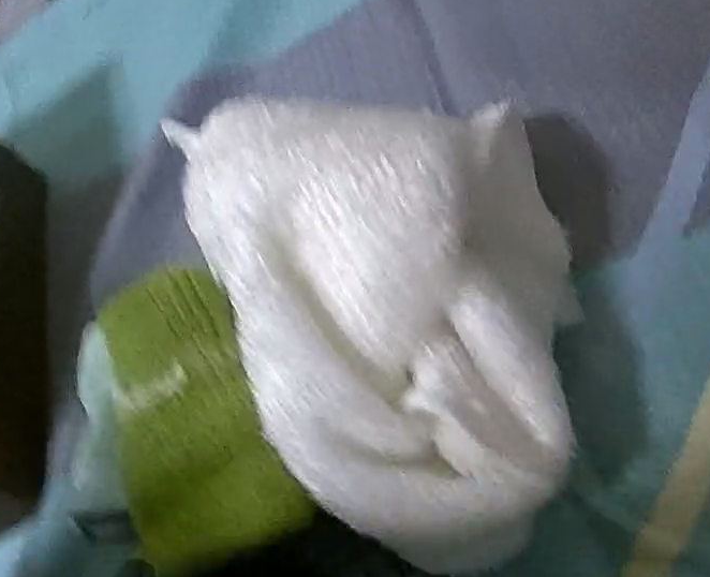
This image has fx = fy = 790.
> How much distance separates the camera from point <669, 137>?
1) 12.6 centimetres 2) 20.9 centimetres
2)
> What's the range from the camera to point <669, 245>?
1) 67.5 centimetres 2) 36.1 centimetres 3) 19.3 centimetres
3)
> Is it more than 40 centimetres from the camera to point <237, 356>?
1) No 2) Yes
1)
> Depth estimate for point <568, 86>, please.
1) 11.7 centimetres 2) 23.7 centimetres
2)
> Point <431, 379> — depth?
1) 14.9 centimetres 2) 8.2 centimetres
1)
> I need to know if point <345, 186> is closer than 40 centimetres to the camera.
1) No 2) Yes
2)
